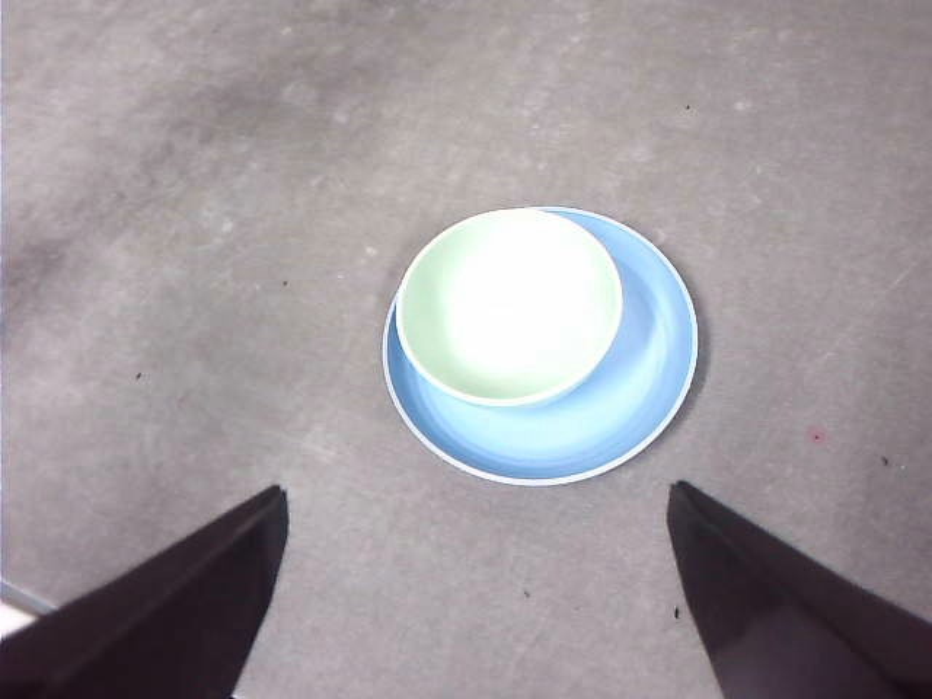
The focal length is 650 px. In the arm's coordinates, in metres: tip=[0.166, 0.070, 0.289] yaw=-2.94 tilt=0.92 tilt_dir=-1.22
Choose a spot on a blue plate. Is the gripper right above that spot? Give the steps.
Blue plate: at (564, 440)
Spot straight below the gripper: (573, 658)
Gap right in the image ≈ 0.003 m
Gap up in the image ≈ 0.122 m
Image right, in the arm's axes = (cos(yaw), sin(yaw)) = (cos(-2.94), sin(-2.94)) = (-0.980, -0.200)
Image up, in the arm's axes = (-sin(yaw), cos(yaw)) = (0.200, -0.980)
Move = gap right × image right + gap up × image up = 0.003 × (-0.980, -0.200) + 0.122 × (0.200, -0.980) = (0.021, -0.120) m
Goal = tip + move = (0.166, 0.070) + (0.021, -0.120) = (0.187, -0.050) m
Length of the move = √(0.021² + (-0.120)²) = 0.122 m
Lined up (within 0.02 m)? 0.122 ≥ 0.02, so no
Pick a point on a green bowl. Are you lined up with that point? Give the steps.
Green bowl: at (510, 299)
Spot straight below the gripper: (573, 658)
Gap right in the image ≈ -0.027 m
Gap up in the image ≈ 0.228 m
Image right, in the arm's axes = (cos(yaw), sin(yaw)) = (cos(-2.94), sin(-2.94)) = (-0.980, -0.200)
Image up, in the arm's axes = (-sin(yaw), cos(yaw)) = (0.200, -0.980)
Move = gap right × image right + gap up × image up = -0.027 × (-0.980, -0.200) + 0.228 × (0.200, -0.980) = (0.072, -0.218) m
Goal = tip + move = (0.166, 0.070) + (0.072, -0.218) = (0.238, -0.148) m
Length of the move = √(0.072² + (-0.218)²) = 0.230 m
Lined up (within 0.02 m)? 0.230 ≥ 0.02, so no
